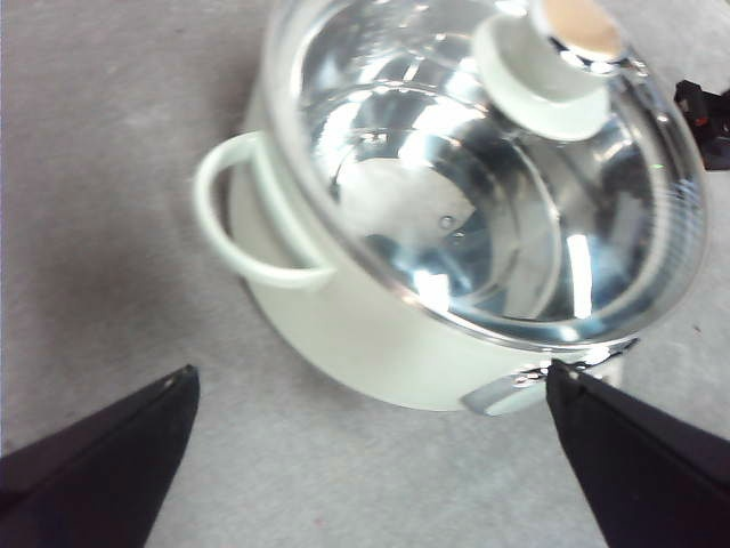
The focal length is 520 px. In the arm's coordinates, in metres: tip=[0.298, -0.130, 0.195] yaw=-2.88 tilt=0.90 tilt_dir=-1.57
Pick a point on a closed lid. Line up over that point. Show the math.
Closed lid: pixel (491, 171)
Going straight down, the gripper lands at: (275, 477)
Gap right in the picture ≈ 0.131 m
Gap up in the picture ≈ 0.204 m
Picture right, in the arm's axes = (cos(yaw), sin(yaw)) = (cos(-2.88), sin(-2.88)) = (-0.966, -0.259)
Picture up, in the arm's axes = (-sin(yaw), cos(yaw)) = (0.259, -0.966)
Move = gap right × picture right + gap up × picture up = 0.131 × (-0.966, -0.259) + 0.204 × (0.259, -0.966) = (-0.074, -0.231) m
Goal = tip + move = (0.298, -0.130) + (-0.074, -0.231) = (0.224, -0.361) m
Length of the move = √((-0.074)² + (-0.231)²) = 0.243 m
Lined up before moving (within 0.02 m)? 0.243 ≥ 0.02, so no
